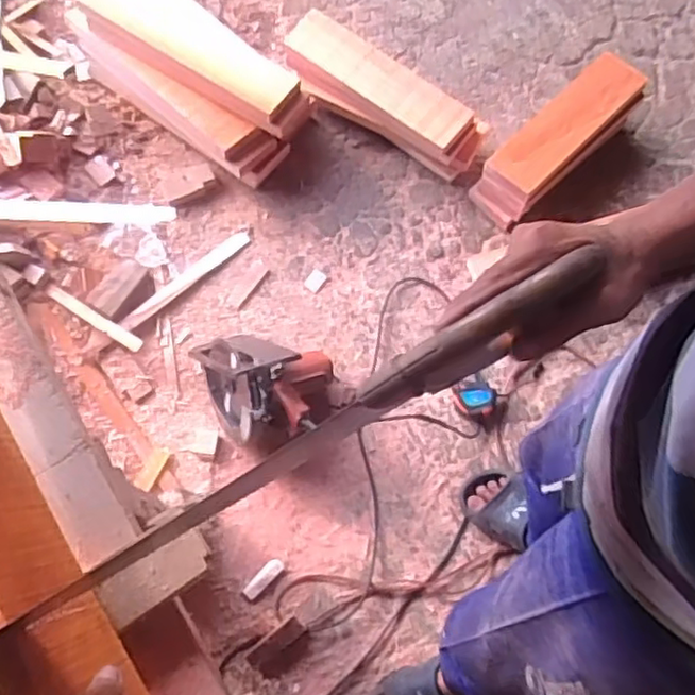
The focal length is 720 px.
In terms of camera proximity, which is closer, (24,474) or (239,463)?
(24,474)

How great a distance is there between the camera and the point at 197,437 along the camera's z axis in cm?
136.7

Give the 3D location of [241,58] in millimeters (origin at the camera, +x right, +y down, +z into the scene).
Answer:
(-220, -600, 1497)

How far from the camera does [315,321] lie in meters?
1.46

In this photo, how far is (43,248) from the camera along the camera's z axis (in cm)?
142.0

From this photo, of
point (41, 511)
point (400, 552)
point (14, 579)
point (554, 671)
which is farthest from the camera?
point (400, 552)

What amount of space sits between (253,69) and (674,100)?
0.94 m

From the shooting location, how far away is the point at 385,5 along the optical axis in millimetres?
1699

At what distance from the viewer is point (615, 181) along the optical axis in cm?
161.3

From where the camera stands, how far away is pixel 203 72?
143.2 cm

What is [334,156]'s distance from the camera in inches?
62.01

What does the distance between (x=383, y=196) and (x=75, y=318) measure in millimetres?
680

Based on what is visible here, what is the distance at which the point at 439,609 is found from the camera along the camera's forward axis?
1.28 metres

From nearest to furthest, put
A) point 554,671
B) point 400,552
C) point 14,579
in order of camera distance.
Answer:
1. point 14,579
2. point 554,671
3. point 400,552

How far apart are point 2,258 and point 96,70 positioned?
0.47 meters

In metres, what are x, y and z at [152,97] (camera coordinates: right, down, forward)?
(-0.404, -0.518, 1.491)

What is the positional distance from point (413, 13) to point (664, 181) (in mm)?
694

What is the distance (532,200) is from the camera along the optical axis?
143.6cm

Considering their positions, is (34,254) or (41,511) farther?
(34,254)

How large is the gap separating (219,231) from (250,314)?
0.20 meters

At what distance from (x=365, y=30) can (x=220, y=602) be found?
4.188ft

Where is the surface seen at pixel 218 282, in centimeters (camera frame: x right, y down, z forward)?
(-26.3, -13.3, 146.9)

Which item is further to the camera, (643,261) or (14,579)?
(14,579)
